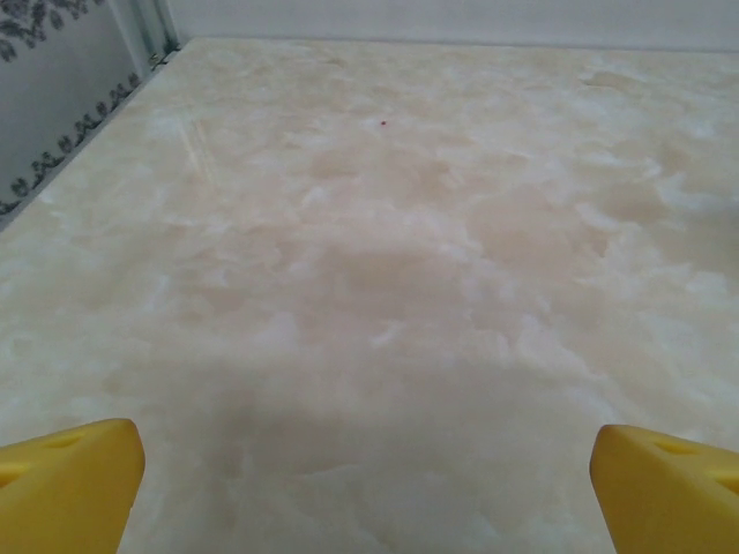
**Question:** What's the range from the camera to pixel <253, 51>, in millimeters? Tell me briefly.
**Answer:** Pixel <253, 51> appears at a camera distance of 403 millimeters.

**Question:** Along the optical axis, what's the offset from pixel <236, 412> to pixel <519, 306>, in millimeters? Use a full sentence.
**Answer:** The front-to-back separation from pixel <236, 412> back to pixel <519, 306> is 28 millimeters.

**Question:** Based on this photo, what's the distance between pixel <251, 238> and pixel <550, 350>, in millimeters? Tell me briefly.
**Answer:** Straight-line distance, pixel <251, 238> to pixel <550, 350>: 159 millimeters.

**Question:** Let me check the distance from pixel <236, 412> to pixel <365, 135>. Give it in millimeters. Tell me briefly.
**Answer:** Pixel <236, 412> and pixel <365, 135> are 203 millimeters apart.

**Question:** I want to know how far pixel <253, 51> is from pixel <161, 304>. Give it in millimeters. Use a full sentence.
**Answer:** Pixel <161, 304> lies at a distance from pixel <253, 51> of about 284 millimeters.

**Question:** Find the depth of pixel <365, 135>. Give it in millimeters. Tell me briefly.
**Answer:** The depth at pixel <365, 135> is 306 millimeters.

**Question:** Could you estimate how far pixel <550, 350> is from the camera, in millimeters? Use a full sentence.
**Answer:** Relative to the camera, pixel <550, 350> sits at a depth of 193 millimeters.

